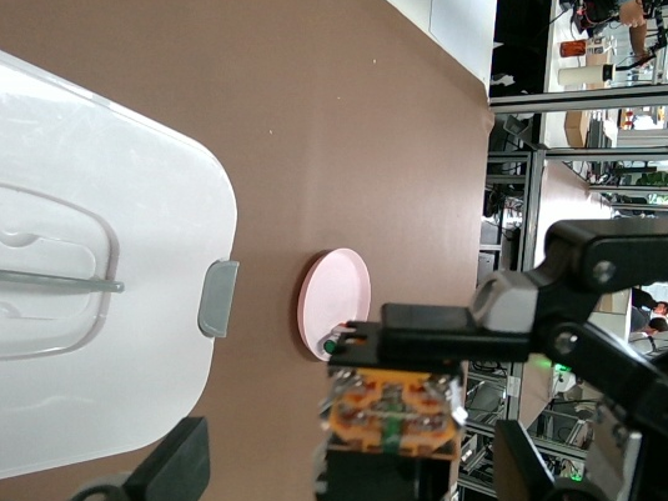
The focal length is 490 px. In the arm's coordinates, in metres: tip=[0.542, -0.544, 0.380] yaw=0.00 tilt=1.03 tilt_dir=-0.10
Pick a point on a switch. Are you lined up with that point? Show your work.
Switch: pixel (392, 414)
Spot straight below the gripper: (350, 445)
Error right in the picture ≈ 0.002 m
Error up in the picture ≈ 0.014 m
Picture right, in the arm's axes = (cos(yaw), sin(yaw)) = (cos(0.00), sin(0.00)) = (1.000, 0.000)
Picture up, in the arm's axes = (-sin(yaw), cos(yaw)) = (0.000, 1.000)
Move = error right × picture right + error up × picture up = 0.002 × (1.000, 0.000) + 0.014 × (0.000, 1.000) = (0.002, 0.014) m
Goal = tip + move = (0.542, -0.544) + (0.002, 0.014) = (0.544, -0.530) m
Distance to move = √(0.002² + 0.014²) = 0.014 m
Lined up (within 0.02 m)? 0.014 < 0.02, so yes
